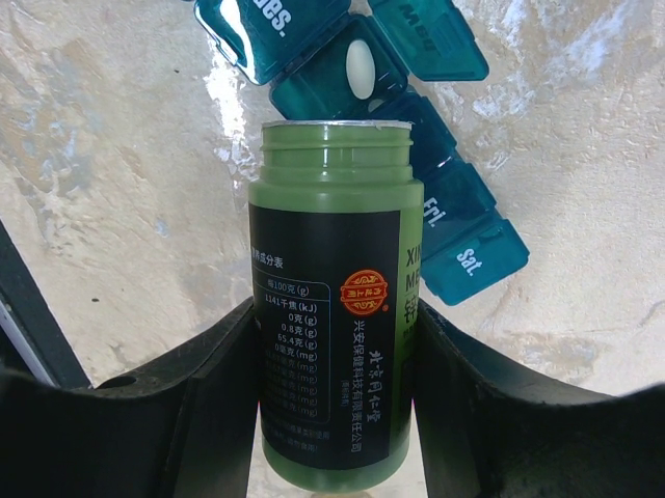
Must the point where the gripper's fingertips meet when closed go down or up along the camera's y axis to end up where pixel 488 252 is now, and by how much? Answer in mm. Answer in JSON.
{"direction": "up", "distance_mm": 19}

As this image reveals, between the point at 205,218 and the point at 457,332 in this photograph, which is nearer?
the point at 457,332

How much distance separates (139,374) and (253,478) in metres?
0.28

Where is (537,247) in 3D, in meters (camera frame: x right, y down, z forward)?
(0.090, -0.004, 0.186)

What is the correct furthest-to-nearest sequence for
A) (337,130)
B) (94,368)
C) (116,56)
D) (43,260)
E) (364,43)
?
(94,368) > (43,260) > (116,56) > (364,43) > (337,130)

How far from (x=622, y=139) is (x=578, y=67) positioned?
37mm

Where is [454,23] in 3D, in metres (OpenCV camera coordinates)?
(0.024, -0.048, 0.084)

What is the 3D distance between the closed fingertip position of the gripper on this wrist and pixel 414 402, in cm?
4.3

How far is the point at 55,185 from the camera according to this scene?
0.557 ft

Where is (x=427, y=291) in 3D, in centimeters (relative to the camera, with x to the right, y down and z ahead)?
(4.3, 1.8, 20.2)

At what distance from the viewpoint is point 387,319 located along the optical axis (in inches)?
4.16

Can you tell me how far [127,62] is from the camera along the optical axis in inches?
5.62

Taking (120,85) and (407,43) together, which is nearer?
(407,43)

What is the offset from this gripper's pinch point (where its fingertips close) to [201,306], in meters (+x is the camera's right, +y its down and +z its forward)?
(-0.070, 0.008, 0.058)

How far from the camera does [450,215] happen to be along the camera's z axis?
15.0cm

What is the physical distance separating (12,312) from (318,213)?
0.695 ft

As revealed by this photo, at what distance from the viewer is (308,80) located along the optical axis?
0.416 ft

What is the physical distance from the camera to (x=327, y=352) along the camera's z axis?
10.3cm

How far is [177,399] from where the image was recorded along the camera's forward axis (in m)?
0.06

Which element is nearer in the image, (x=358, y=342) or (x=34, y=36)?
(x=358, y=342)

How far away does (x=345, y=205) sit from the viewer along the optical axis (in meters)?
0.10

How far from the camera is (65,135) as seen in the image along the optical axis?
15.8 cm

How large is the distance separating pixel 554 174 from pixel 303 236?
122 mm

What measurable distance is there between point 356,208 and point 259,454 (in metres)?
0.26

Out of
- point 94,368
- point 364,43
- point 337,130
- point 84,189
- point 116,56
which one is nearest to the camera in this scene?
point 337,130

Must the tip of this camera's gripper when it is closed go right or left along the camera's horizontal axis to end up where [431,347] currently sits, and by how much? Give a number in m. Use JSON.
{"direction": "right", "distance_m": 0.026}

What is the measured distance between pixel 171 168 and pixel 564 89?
0.15 m
